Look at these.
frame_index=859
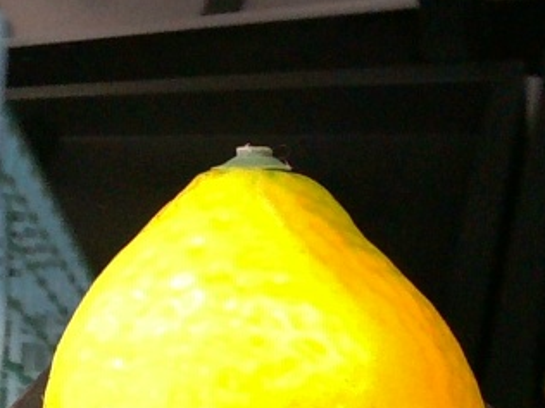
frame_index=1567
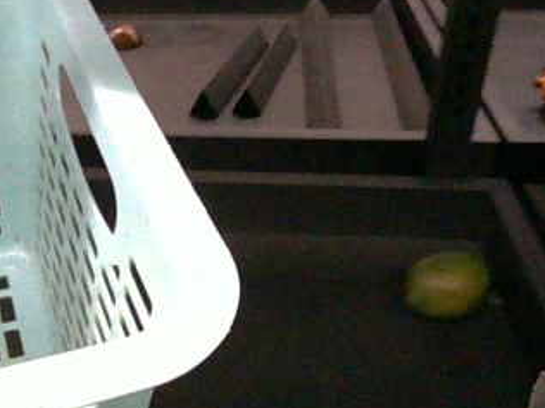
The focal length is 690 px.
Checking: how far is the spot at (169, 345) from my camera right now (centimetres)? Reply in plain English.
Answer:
The depth is 17.8 cm.
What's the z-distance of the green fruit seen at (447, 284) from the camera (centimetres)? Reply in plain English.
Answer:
It's roughly 72.1 cm from the lens.
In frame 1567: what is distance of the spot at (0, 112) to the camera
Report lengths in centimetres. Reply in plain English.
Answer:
Somewhere near 38.8 cm.
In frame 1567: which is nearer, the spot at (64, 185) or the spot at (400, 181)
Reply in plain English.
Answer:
The spot at (64, 185) is nearer.
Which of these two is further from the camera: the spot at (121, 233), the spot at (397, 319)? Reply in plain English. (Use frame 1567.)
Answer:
The spot at (397, 319), I'd say.
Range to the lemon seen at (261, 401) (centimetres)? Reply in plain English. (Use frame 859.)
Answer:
Looks like 6.3 cm.
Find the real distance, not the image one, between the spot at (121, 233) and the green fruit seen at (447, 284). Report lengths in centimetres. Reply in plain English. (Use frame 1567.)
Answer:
Best guess: 52.9 cm.
